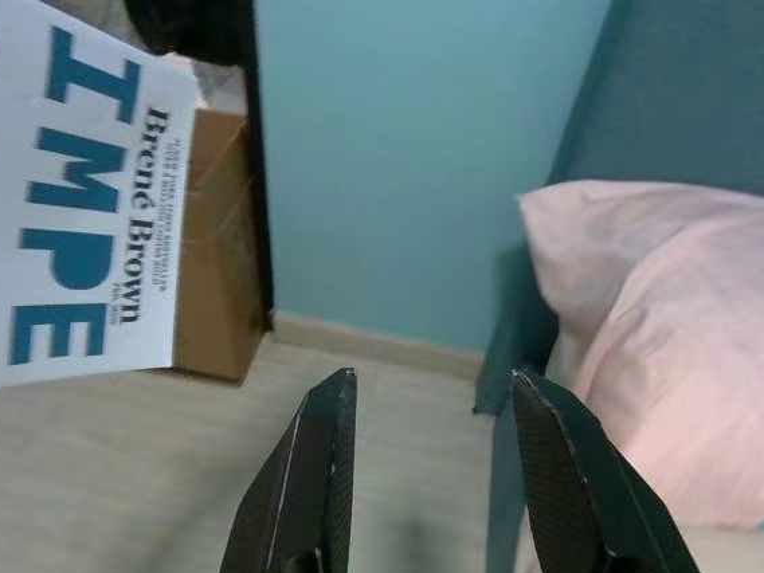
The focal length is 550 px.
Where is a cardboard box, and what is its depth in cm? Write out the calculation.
Location: (219, 316)
Endpoints: (217, 377), (234, 114)
Apparent span = sqrt((234 - 217)**2 + (377 - 114)**2) = 264 px
Actual span ~ 42.6 cm
Depth = focal length * actual span / apparent span = 550 * 42.6 / 264 = 88.8 cm
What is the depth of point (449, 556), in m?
0.809
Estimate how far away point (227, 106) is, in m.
1.043
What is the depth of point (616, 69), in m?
0.554
